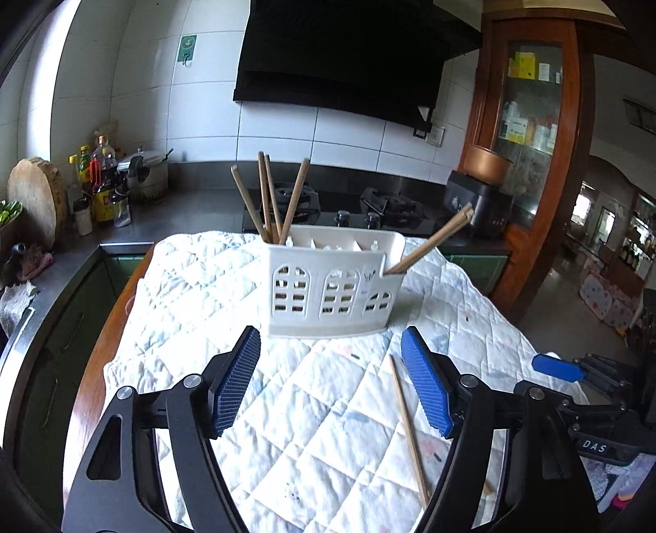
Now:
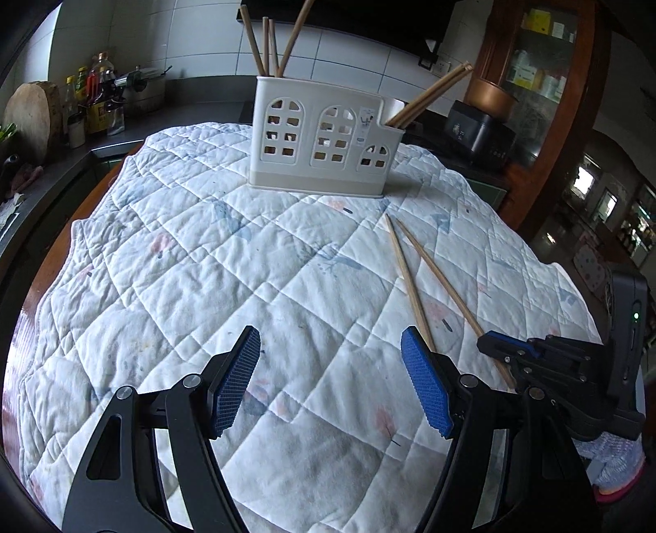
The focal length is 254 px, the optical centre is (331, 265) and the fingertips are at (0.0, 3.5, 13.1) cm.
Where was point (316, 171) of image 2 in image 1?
[325, 322]
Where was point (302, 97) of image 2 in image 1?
[307, 263]
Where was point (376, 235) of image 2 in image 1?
[380, 381]
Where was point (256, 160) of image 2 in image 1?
[269, 316]
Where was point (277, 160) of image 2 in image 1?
[288, 315]
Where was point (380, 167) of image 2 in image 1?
[383, 308]
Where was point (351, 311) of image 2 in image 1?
[360, 461]
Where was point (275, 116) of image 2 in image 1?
[283, 280]
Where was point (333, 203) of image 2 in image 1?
[341, 349]
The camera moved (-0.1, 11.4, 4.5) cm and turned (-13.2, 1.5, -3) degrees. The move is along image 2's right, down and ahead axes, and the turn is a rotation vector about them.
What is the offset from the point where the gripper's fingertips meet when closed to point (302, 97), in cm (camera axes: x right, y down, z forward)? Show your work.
In image 1: (307, 263)
Lens distortion: too large to triangulate
Depth ≈ 22.9 cm
Right of the camera ≈ -3.1 cm
Down from the camera ≈ -18.1 cm
From the fingertips = (right, down, depth) - fingertips = (-3.1, -18.1, 22.9) - (0.0, 3.5, 13.1) = (-3.1, -21.6, 9.8) cm
Between the fingers? no
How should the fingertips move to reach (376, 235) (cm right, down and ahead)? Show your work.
In image 1: (380, 381)
Lens distortion: too large to triangulate
Depth ≈ 28.0 cm
Right of the camera = (x - centre x) × depth / focal length = (376 - 331) × 28.0 / 254 = 5.0 cm
Down from the camera = (y - centre y) × depth / focal length = (235 - 265) × 28.0 / 254 = -3.3 cm
From the fingertips = (right, down, depth) - fingertips = (5.0, -3.3, 28.0) - (0.0, 3.5, 13.1) = (5.0, -6.8, 14.9) cm
Between the fingers? no
